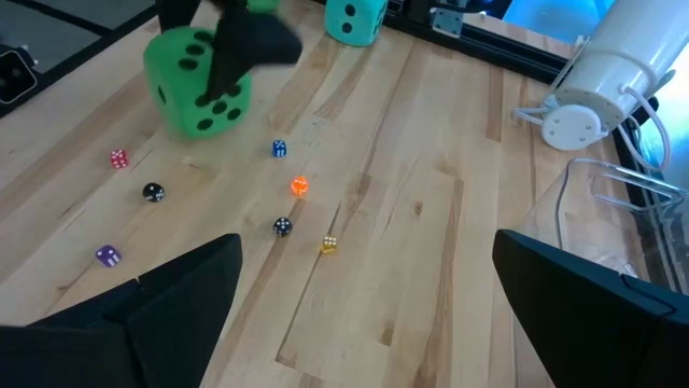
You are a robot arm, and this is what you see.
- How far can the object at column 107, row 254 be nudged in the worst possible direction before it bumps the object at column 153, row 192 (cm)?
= 5.5
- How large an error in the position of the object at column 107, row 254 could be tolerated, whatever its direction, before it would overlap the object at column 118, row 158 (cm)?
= 9.2
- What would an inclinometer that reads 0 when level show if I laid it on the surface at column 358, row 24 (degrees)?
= 89
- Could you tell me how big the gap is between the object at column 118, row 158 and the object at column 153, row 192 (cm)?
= 4.2
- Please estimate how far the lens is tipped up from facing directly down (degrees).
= 37
